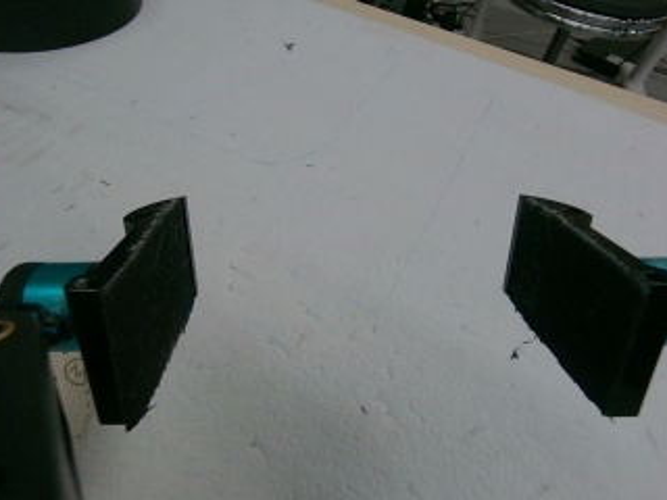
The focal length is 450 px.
If you measured straight from point (265, 159) to point (26, 169) with a ruler, what would you get? (Unit: inches) about 4.7 inches
I need the actual distance from point (332, 219) to point (655, 90), not the on-screen one. (Unit: inches) about 78.3 inches
what is distance of point (655, 90) to the camera
(Unit: inches) about 67.3 inches
What's the camera depth reading for point (374, 234)? (Unit: inches) about 8.5 inches
